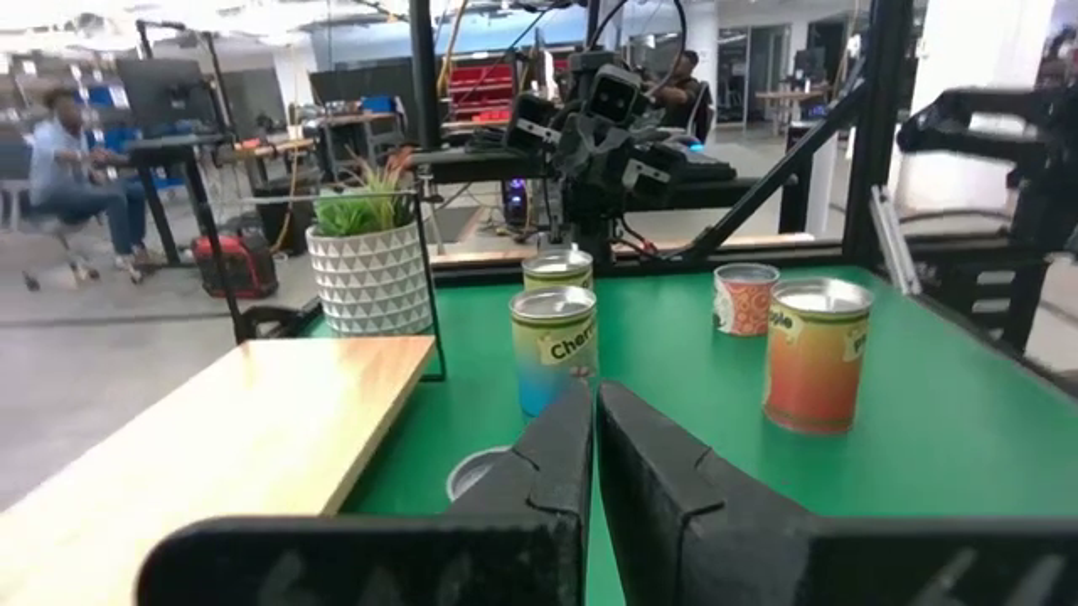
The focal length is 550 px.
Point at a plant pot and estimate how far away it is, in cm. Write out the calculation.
Position in the image: (368, 266)
Edges: (317, 283), (425, 277)
Size in the image = sqrt((425 - 317)^2 + (283 - 277)^2) = 108 px
Real size: about 11.9 cm
Distance = focal length * real size / size in the image = 550 * 11.9 / 108 = 60.6 cm
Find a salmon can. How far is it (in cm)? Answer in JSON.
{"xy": [747, 280], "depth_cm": 59.1}
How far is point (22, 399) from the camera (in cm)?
250.8
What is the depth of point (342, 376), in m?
0.458
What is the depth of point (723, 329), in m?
0.589
